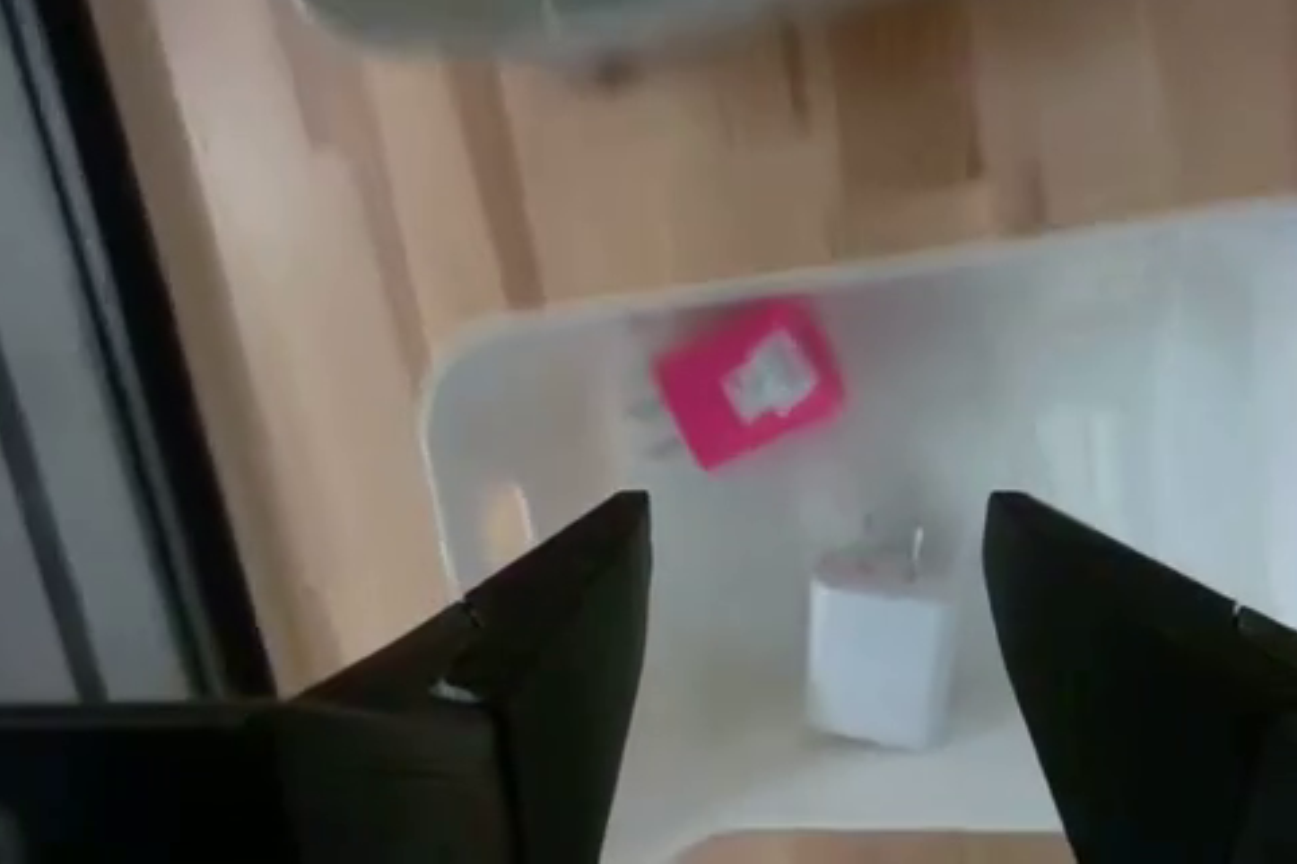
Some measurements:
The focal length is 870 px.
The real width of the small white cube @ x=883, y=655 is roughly 3.9 centimeters.
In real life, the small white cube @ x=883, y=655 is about 5.8 centimeters long.
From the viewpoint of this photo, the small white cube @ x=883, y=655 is 22.9 centimeters away.
